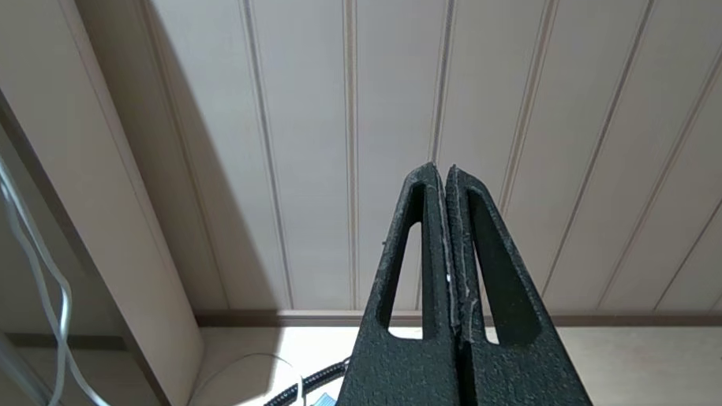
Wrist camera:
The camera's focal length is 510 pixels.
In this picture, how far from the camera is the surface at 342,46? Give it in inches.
24.3 in.
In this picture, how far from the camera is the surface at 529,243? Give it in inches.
31.4 in.
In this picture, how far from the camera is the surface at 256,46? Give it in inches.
24.9 in.
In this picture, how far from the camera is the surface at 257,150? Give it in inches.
29.2 in.
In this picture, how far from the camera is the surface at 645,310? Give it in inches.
34.3 in.
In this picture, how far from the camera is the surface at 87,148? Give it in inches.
24.1 in.
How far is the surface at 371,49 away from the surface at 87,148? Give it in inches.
13.9 in.
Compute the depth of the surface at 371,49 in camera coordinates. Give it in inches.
24.2 in.
